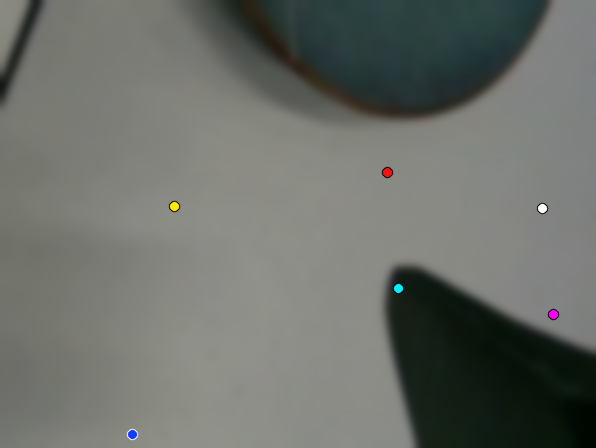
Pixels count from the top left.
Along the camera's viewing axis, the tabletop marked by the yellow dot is 29.1 cm out.
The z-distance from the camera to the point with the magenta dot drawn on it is 47.1 cm.
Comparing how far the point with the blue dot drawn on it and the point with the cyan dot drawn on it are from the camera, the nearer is the point with the cyan dot drawn on it.
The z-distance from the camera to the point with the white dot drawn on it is 44.8 cm.
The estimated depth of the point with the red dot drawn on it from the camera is 36.4 cm.
